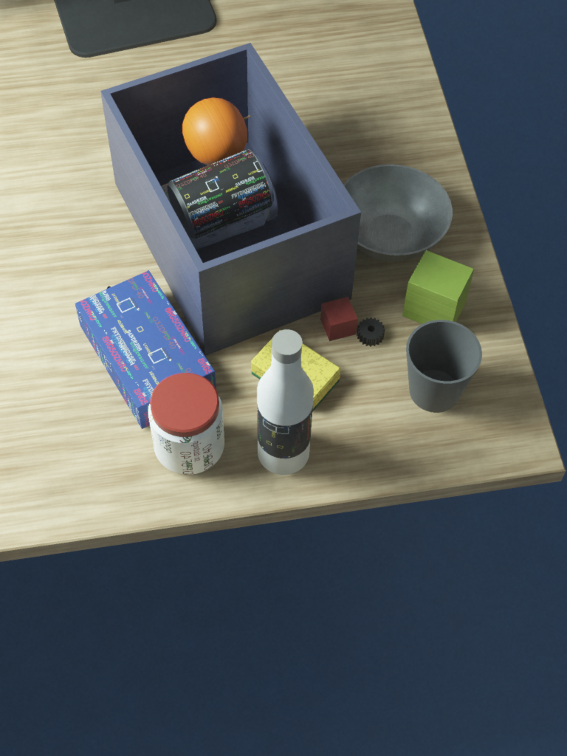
The segment joining point <449, 7> and the jar at <187, 423> has a length of 2.0 meters.
In this image, the depth of point <92, 1> is roughly 1.7 meters.
Between the bowl at <399, 211> and the jar at <187, 423>, the one that comes first in depth is the jar.
Relative to the camera, the box at <139, 339> sits at a depth of 1.4 meters.
Of the block at <338, 319> and point <291, 737>, the shallower in depth is the block at <338, 319>.
